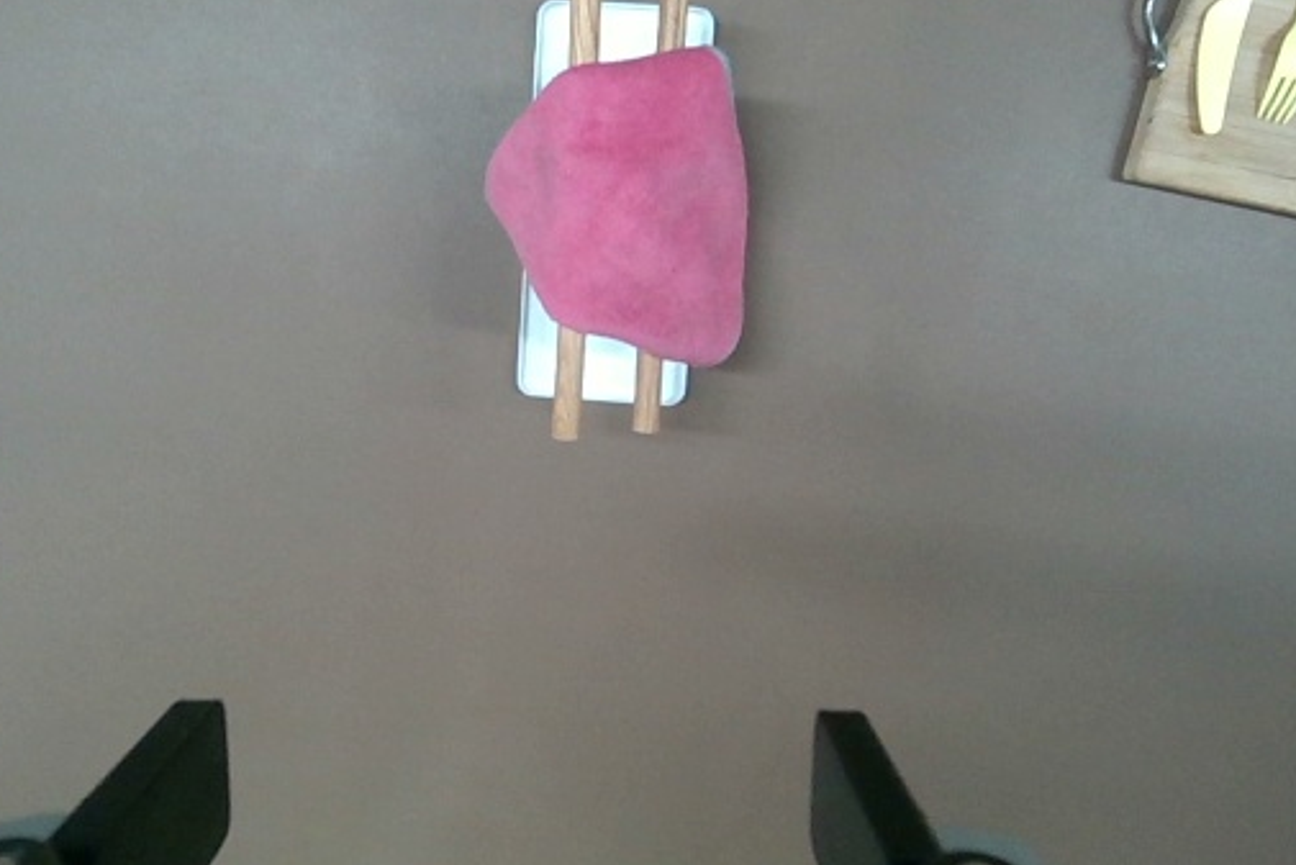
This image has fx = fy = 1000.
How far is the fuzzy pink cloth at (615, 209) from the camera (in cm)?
48.5
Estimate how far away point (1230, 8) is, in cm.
57.1
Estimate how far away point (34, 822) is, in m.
0.701
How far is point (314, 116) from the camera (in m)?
0.617
